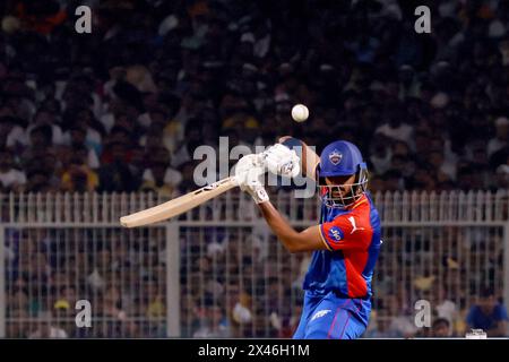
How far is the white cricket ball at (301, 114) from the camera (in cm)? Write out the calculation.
Opposite edges: (300, 103), (300, 122)
True size ≈ 13.0 cm
Size in the image = 122 - 103 = 19 px
Focal length ≈ 1360 px
Depth = focal length * true size / size in the image = 1360 * 13.0 / 19 = 930.5 cm
